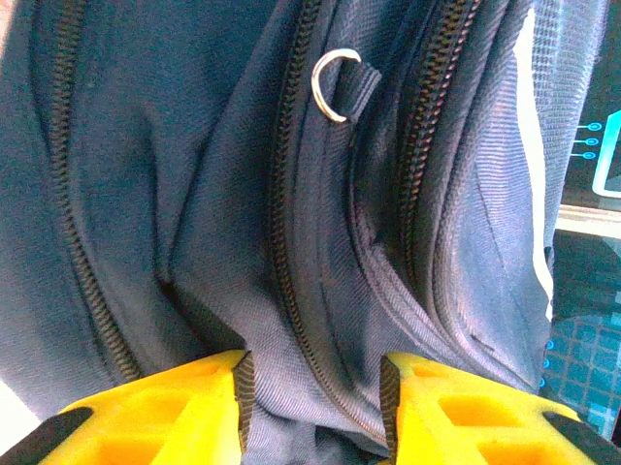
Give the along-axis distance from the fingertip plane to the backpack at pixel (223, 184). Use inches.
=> 0.6 inches
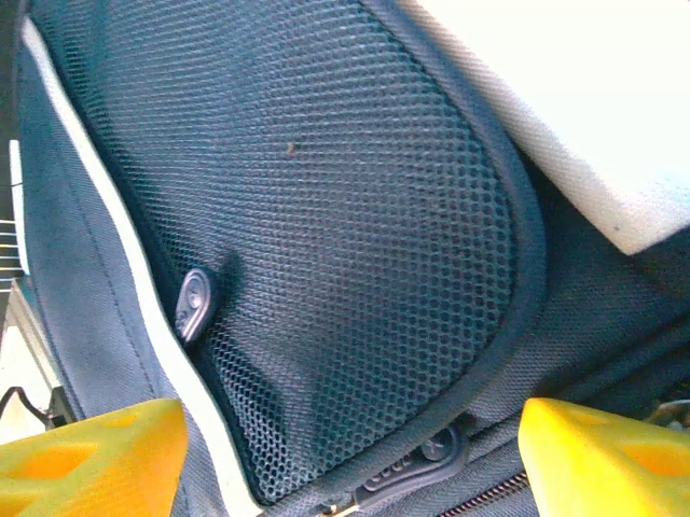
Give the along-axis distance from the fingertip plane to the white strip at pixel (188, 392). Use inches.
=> 0.8 inches
